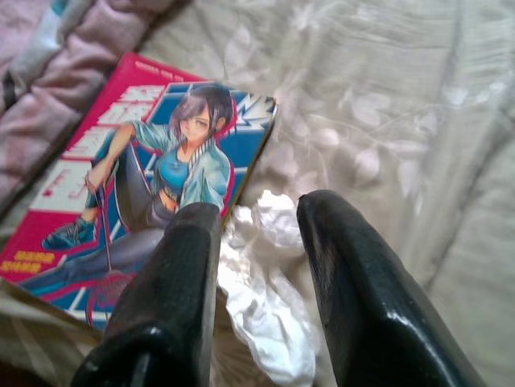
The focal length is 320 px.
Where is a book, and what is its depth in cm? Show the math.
Position in the image: (169, 139)
Edge pixels: (67, 312), (206, 80)
Span in the image = sqrt((206 - 67)**2 + (312 - 80)**2) = 270 px
True span ~ 20.9 cm
Depth = focal length * true span / span in the image = 320 * 20.9 / 270 = 24.8 cm
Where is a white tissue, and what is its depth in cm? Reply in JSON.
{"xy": [267, 310], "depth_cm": 19.8}
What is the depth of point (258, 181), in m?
0.252
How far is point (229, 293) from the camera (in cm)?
20.0
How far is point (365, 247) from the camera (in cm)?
6.6
